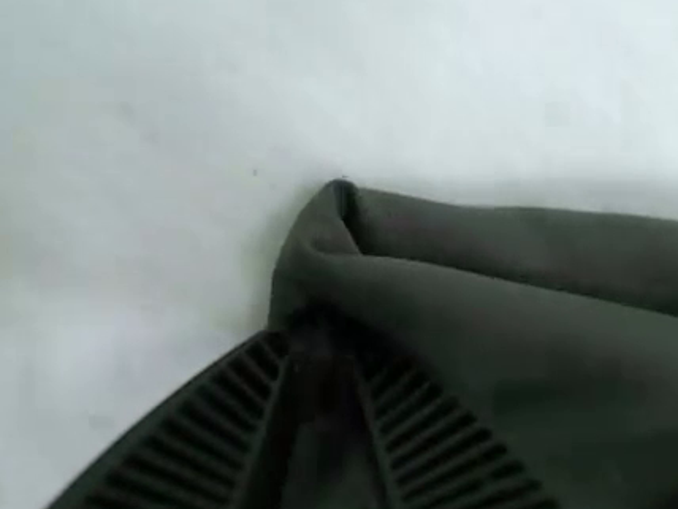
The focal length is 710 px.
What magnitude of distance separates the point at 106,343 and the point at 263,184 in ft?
0.14

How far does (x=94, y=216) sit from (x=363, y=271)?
49mm

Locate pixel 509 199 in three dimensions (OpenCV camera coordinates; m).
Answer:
(0.031, -0.010, 0.128)

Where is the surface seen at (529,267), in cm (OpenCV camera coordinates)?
(3.5, 0.2, 12.9)

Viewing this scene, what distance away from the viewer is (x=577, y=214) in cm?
12.8

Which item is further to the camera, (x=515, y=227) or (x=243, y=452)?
(x=515, y=227)

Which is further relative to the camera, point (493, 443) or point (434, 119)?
point (434, 119)

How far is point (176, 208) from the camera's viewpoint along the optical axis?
12.9cm

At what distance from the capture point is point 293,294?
0.13 m

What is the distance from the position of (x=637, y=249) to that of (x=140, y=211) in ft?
0.29

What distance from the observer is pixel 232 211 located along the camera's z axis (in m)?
0.13

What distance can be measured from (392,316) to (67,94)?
0.07 m

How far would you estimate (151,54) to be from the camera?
12.0 centimetres

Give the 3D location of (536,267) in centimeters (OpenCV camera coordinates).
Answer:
(3.6, 0.2, 12.9)

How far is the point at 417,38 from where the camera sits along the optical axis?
119 mm

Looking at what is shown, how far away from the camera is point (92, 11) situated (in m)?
0.12

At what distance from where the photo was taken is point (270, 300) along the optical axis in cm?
13.5

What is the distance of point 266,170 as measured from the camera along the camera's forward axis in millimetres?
127
